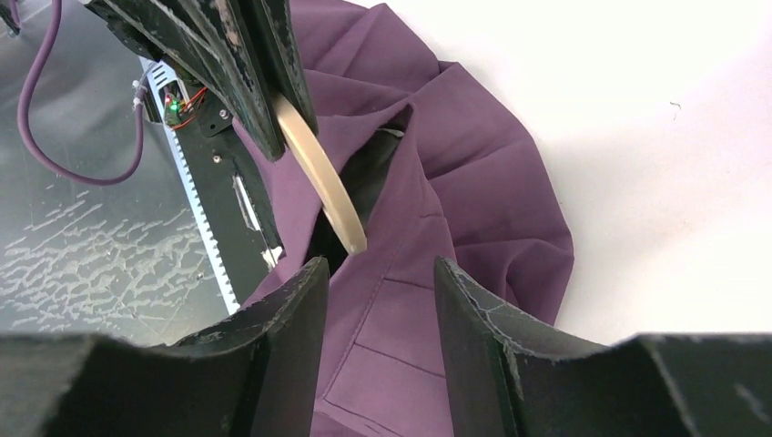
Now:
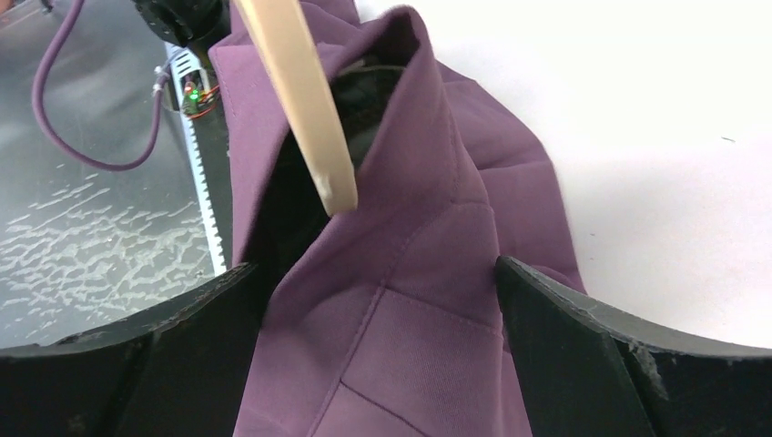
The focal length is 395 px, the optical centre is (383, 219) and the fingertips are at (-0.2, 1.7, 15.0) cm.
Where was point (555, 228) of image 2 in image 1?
[538, 195]
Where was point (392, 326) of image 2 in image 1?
[388, 301]
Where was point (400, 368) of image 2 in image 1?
[393, 327]
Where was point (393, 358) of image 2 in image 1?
[388, 321]
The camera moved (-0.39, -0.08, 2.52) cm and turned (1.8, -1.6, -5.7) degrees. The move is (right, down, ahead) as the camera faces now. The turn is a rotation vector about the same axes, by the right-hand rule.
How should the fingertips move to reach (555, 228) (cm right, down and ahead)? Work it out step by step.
In image 1: (538, 195)
Lens distortion: small
With the camera's turn undone = (538, 195) rotated by (-1.8, 1.6, 5.7) degrees = (552, 223)
Disparity in y = 223 − 228 = -5 px, too small to triangulate
Estimated depth ≈ 32.3 cm
Right of the camera = (x − centre x) × depth ÷ focal length = (555 − 383) × 32.3 ÷ 395 = 14.1 cm
Down from the camera = (y − centre y) × depth ÷ focal length = (228 − 219) × 32.3 ÷ 395 = 0.7 cm
From the fingertips = (right, down, depth) − fingertips = (14.1, 0.7, 32.3) − (-0.2, 1.7, 15.0) = (14.3, -1.0, 17.3) cm
Between the fingers? no
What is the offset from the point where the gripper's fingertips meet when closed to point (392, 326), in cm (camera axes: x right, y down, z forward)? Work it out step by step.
In image 1: (388, 301)
Lens distortion: too large to triangulate
Estimated depth ≈ 14.0 cm
Right of the camera = (x − centre x) × depth ÷ focal length = (392 − 383) × 14.0 ÷ 395 = 0.3 cm
Down from the camera = (y − centre y) × depth ÷ focal length = (326 − 219) × 14.0 ÷ 395 = 3.8 cm
From the fingertips = (right, down, depth) − fingertips = (0.3, 3.8, 14.0) − (-0.2, 1.7, 15.0) = (0.5, 2.1, -1.0) cm
Between the fingers? yes
